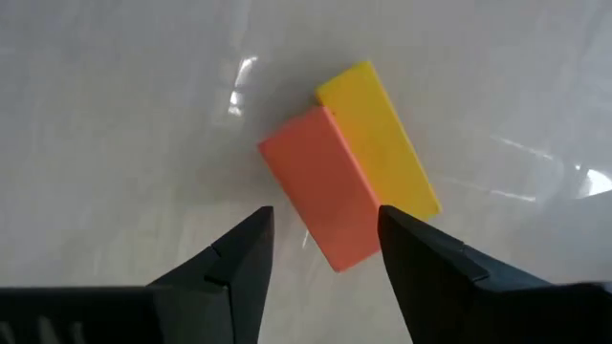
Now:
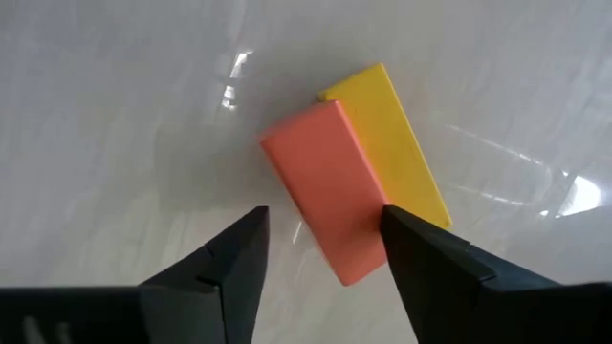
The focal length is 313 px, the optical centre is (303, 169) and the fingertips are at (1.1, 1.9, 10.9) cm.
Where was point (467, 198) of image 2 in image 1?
[460, 189]
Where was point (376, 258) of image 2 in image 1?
[368, 248]
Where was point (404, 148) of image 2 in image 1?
[394, 143]
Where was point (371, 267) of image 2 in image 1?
[362, 255]
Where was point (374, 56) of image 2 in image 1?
[362, 56]
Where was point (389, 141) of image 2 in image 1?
[380, 137]
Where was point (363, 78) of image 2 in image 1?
[350, 77]
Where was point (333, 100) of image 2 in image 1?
[322, 106]
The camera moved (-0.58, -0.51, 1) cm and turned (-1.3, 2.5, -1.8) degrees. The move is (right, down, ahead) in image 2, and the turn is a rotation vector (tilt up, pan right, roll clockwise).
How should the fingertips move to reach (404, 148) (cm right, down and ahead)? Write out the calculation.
In image 1: (394, 143)
Lens distortion: small
Without the rotation = (394, 143) rotated by (1.3, -2.5, 1.8) degrees = (380, 139)
Shift in x = 380 - 404 = -24 px
Pixels from centre = 380 - 303 = 77 px
Depth = (focal length · move right - pixels from centre · move ahead) / shift = (313 · (-0.58) - 77 · 1) / (-24) = (-181.54 - 77) / (-24) = -258.54 / (-24) = 10.8 cm
Right of the camera = (x - centre x) · depth / focal length = (404 - 303) · 10.8 / 313 = 3.5 cm
Down from the camera = (y - centre y) · depth / focal length = (148 - 169) · 10.8 / 313 = -0.7 cm
Offset = (right, down, depth) - fingertips = (3.5, -0.7, 10.8) - (1.1, 1.9, 10.9) = (2.4, -2.6, -0.1) cm
Would closing now pinch that exact spot? no
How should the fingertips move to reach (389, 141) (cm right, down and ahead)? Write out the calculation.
In image 1: (380, 137)
Lens distortion: small
Without the rotation = (380, 137) rotated by (1.3, -2.5, 1.8) degrees = (367, 132)
Shift in x = 367 - 389 = -22 px
Pixels from centre = 367 - 303 = 64 px
Depth = (focal length · move right - pixels from centre · move ahead) / shift = (313 · (-0.58) - 64 · 1) / (-22) = (-181.54 - 64) / (-22) = -245.54 / (-22) = 11.2 cm
Right of the camera = (x - centre x) · depth / focal length = (389 - 303) · 11.2 / 313 = 3.1 cm
Down from the camera = (y - centre y) · depth / focal length = (141 - 169) · 11.2 / 313 = -1.0 cm
Offset = (right, down, depth) - fingertips = (3.1, -1.0, 11.2) - (1.1, 1.9, 10.9) = (2.0, -2.9, 0.3) cm
Would closing now pinch that exact spot? no
